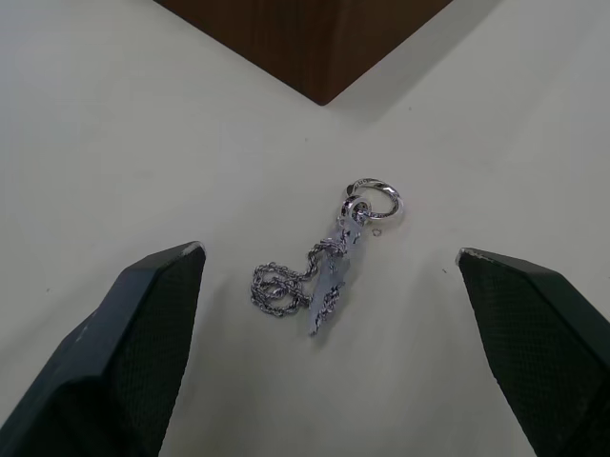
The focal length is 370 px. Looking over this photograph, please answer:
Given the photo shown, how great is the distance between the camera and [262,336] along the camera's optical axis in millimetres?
102

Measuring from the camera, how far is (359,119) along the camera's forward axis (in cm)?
15.5

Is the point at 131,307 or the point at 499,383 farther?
the point at 499,383

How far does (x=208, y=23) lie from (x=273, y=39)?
0.040 metres

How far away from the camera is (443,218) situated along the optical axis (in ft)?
0.424

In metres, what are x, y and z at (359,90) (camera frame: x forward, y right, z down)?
(0.166, 0.024, -0.060)

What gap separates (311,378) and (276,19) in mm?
129

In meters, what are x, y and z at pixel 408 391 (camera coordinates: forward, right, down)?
(0.097, 0.027, 0.043)

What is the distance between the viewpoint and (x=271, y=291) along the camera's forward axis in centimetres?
10.9

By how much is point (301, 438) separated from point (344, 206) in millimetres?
69

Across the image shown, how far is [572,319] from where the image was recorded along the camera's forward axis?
0.063 metres

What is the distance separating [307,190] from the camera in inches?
5.15

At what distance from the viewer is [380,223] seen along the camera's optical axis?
0.126m

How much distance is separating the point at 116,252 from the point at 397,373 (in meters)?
0.088

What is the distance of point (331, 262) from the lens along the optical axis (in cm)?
11.2

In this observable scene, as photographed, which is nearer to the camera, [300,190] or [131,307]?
[131,307]

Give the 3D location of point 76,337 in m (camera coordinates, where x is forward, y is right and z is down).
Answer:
(0.060, -0.037, 0.018)

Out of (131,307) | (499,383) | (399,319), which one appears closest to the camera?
(131,307)

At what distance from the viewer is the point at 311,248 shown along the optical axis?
0.118 m

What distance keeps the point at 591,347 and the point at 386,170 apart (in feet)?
0.301

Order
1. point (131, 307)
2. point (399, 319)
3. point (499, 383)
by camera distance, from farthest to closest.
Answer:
point (399, 319), point (499, 383), point (131, 307)
